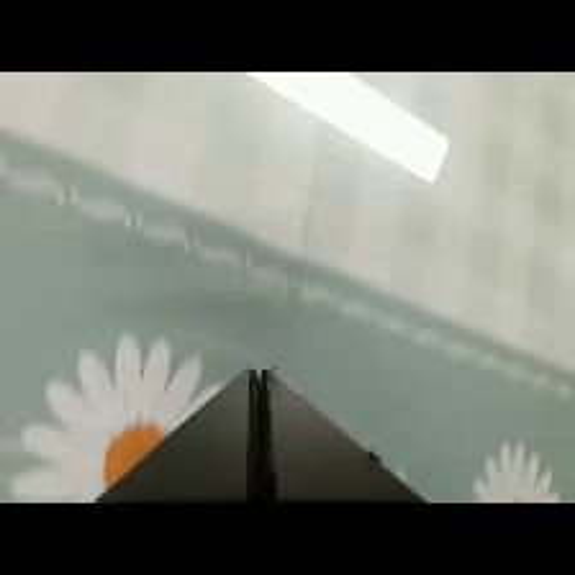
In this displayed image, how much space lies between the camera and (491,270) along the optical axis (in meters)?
0.484

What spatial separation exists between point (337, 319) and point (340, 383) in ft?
0.131

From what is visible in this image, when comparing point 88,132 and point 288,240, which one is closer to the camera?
point 88,132

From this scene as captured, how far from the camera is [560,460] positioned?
1.656ft

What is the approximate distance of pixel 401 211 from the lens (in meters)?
0.432

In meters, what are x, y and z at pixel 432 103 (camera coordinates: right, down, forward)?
(0.123, -0.145, 0.462)

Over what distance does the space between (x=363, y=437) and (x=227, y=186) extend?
0.177 meters

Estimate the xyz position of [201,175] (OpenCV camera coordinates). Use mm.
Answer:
(-37, -68, 342)

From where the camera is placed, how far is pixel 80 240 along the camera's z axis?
0.979ft

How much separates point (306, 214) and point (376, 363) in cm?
10.7

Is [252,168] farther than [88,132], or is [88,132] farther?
[252,168]

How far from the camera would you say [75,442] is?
0.939ft

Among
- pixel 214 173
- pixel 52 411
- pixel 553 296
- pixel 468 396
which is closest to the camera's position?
pixel 52 411

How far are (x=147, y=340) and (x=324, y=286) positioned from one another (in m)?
0.124

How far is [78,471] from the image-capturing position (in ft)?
0.937

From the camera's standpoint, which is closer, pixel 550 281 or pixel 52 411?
pixel 52 411

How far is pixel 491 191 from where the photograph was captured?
49.4 cm

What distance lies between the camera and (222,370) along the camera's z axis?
0.335 metres

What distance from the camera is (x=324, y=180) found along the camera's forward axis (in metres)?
0.394

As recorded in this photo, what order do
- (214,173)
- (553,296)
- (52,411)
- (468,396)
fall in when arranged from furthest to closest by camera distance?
(553,296), (468,396), (214,173), (52,411)

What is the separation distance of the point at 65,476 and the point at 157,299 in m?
0.096

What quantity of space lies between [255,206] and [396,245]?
117 millimetres

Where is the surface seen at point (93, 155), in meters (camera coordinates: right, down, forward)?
(-0.087, -0.071, 0.307)
